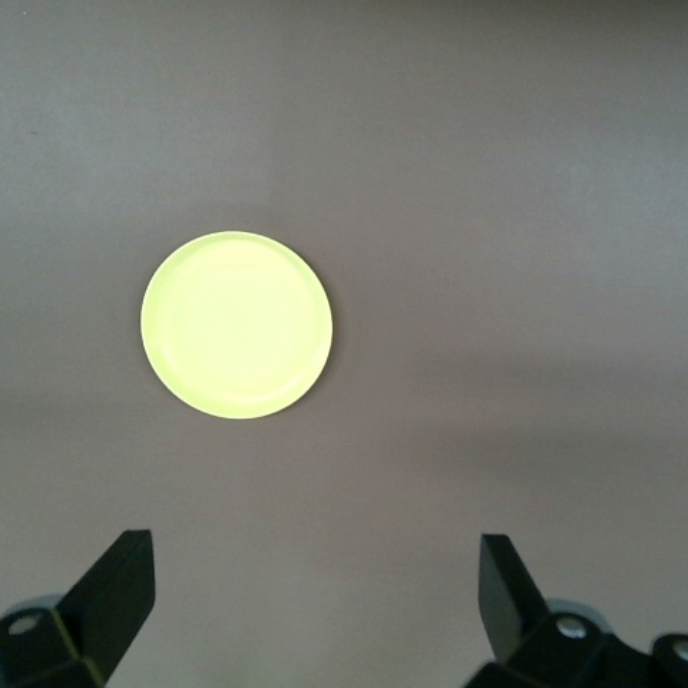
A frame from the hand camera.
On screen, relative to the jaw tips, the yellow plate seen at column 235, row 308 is higher.
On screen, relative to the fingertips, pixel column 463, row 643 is lower.
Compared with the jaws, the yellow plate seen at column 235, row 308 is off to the left.
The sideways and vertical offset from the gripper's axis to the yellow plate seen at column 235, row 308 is 0.108m left and 0.051m up.
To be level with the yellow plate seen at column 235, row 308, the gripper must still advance 0.396m.
